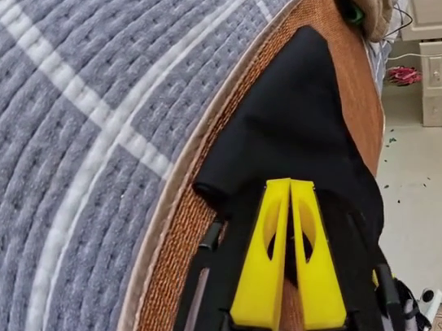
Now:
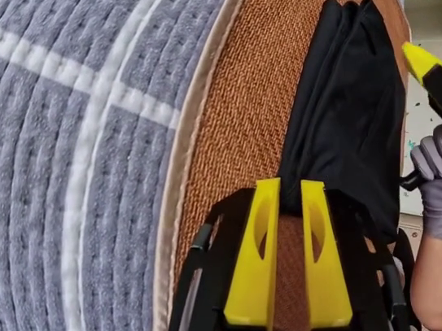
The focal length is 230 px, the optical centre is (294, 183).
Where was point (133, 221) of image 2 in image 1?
[113, 257]
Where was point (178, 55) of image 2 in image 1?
[183, 115]
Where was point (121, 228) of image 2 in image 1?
[100, 261]
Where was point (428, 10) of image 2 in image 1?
[403, 99]
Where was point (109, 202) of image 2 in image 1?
[95, 232]
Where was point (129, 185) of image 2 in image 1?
[117, 221]
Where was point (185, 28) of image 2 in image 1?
[194, 92]
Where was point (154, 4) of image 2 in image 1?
[172, 63]
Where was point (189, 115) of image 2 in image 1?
[180, 170]
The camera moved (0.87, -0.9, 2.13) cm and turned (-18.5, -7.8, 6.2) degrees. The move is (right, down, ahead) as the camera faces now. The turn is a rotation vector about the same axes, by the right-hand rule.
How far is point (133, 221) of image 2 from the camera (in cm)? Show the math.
Same point in image 1: (113, 257)
Lens distortion: too large to triangulate
Estimated depth ≈ 15.5 cm
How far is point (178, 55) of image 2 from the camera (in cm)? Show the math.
Same point in image 1: (183, 115)
Lens distortion: too large to triangulate
Estimated depth ≈ 16.9 cm
